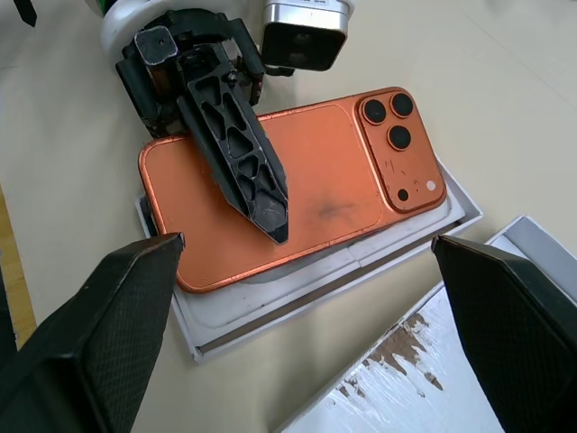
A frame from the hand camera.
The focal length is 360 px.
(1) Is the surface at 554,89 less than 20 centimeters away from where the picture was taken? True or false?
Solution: false
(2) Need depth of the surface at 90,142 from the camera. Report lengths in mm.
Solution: 239
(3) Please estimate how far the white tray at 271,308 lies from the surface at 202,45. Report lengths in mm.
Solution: 133
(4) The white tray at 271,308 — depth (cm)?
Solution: 19.3
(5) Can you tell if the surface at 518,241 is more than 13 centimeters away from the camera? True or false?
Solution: true
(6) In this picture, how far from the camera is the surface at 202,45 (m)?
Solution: 0.155
